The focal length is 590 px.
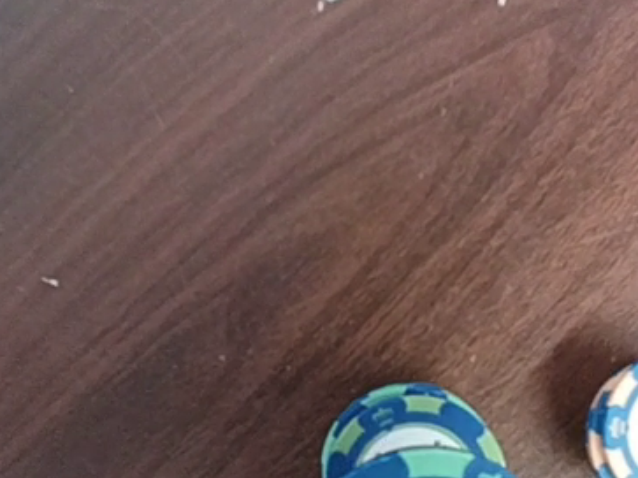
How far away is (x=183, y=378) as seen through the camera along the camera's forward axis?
16.2 cm

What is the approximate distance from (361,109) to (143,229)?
0.074 m

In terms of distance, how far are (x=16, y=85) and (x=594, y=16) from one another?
20.2 centimetres

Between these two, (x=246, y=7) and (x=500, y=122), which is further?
(x=246, y=7)

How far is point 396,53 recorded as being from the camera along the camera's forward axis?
174 mm

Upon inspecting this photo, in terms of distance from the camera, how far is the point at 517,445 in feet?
0.472

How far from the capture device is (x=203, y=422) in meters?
0.158

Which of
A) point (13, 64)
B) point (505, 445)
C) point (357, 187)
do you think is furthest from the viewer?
point (13, 64)

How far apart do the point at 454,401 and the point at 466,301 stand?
0.034m

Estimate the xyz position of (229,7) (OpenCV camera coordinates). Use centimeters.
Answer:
(-3.2, -7.6, 18.7)

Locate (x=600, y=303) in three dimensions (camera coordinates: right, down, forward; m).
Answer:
(0.076, 0.018, 0.148)

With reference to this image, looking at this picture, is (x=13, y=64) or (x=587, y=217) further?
(x=13, y=64)

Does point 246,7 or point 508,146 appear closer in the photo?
point 508,146

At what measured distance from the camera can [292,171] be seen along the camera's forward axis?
170 millimetres

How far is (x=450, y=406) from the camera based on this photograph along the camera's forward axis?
12.5 centimetres

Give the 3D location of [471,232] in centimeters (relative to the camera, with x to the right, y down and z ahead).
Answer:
(4.2, -0.2, 15.8)

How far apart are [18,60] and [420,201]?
0.512 feet

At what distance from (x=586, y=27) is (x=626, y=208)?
6.2 cm

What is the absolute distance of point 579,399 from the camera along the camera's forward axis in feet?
0.471

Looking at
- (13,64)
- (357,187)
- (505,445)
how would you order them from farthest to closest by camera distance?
(13,64), (357,187), (505,445)

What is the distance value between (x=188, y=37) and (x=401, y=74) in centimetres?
7.2

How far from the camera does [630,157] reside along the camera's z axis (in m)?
0.156

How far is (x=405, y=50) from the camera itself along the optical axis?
0.173 metres
